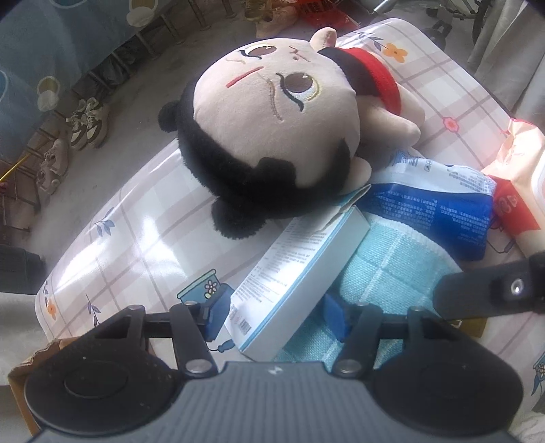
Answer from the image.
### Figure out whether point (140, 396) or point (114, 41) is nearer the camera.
point (140, 396)

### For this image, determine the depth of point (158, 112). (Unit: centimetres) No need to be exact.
88 cm

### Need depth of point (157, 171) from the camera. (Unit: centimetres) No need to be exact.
27 cm

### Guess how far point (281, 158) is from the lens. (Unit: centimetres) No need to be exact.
15 cm

